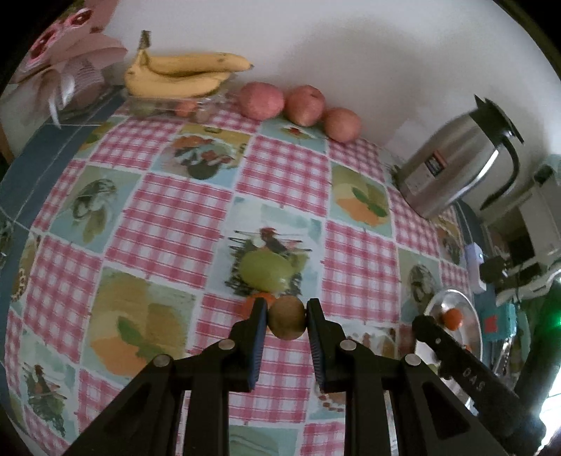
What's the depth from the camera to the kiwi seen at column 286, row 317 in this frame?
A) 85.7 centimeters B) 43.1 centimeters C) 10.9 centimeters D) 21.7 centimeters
C)
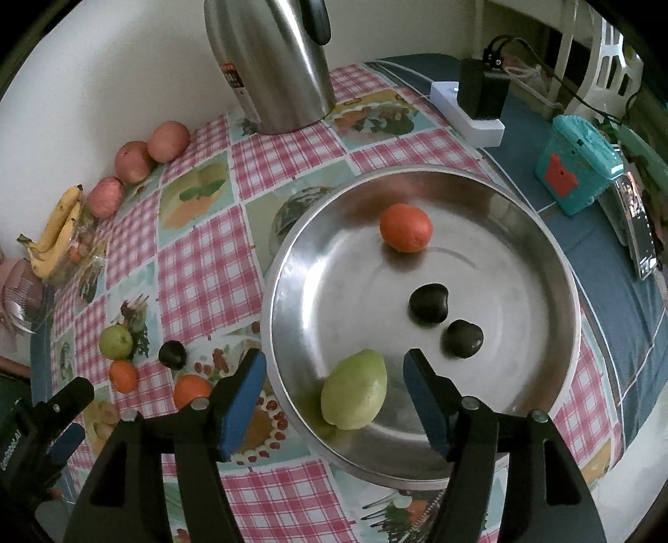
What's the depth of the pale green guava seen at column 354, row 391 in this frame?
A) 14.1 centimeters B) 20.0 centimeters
A)
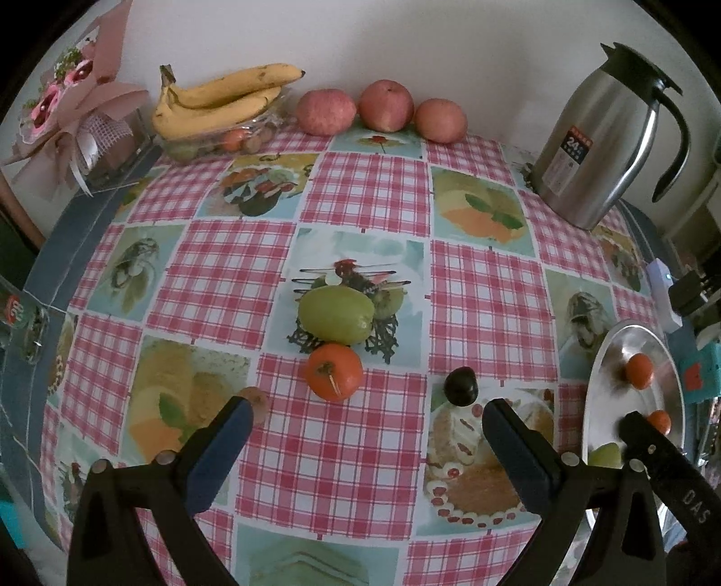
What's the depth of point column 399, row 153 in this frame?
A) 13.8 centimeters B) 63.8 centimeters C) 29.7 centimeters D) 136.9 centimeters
C)
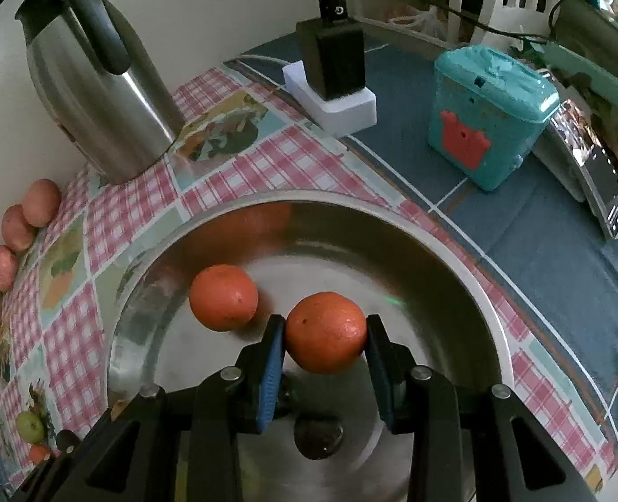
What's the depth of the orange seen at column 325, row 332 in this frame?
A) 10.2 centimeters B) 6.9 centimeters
A)
